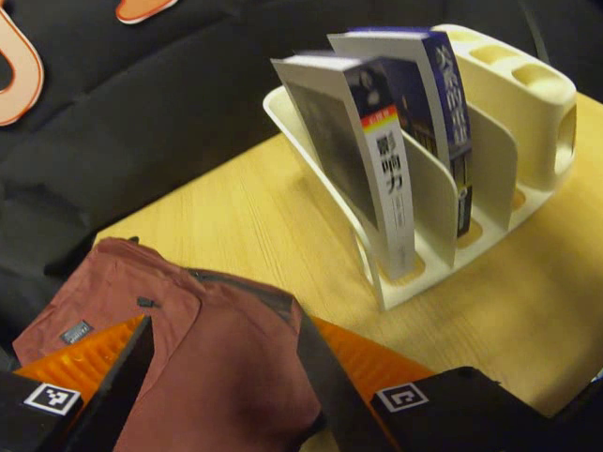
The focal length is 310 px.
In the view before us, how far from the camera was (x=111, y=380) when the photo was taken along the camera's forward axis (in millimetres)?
77

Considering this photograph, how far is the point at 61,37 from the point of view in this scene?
0.290m

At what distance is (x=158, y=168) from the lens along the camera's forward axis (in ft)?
1.960

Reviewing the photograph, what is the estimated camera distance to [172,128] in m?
0.536

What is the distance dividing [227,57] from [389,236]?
461mm

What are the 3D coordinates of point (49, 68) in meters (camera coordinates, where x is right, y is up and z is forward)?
(-0.434, 0.327, 0.324)

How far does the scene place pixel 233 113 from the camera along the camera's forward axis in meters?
0.569

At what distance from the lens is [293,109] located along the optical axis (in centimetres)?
36.2

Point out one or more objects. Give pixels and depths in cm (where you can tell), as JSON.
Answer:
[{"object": "schoolbag", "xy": [200, 386], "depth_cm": 23.2}, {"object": "bookshelf", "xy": [479, 180]}]

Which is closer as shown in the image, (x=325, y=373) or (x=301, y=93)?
(x=325, y=373)

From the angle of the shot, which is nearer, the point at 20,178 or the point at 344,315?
the point at 344,315

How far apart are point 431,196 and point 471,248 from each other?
9.6 cm

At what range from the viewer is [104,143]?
0.494m

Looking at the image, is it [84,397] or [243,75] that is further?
[243,75]

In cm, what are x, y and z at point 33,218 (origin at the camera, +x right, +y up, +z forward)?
(-66.6, 0.8, 53.3)

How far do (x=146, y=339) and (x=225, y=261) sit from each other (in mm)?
323

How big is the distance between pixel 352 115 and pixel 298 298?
9.72 inches

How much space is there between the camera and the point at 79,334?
10.67 inches
